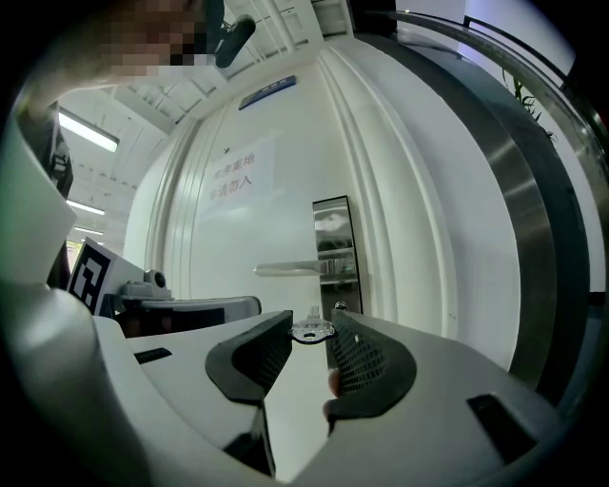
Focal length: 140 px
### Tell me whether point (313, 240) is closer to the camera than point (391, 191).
No

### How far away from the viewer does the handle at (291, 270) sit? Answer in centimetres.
19.5 cm

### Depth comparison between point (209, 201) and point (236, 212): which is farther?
Point (209, 201)

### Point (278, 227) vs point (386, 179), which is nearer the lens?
Point (386, 179)

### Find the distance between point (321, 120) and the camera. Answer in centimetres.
31.8 cm

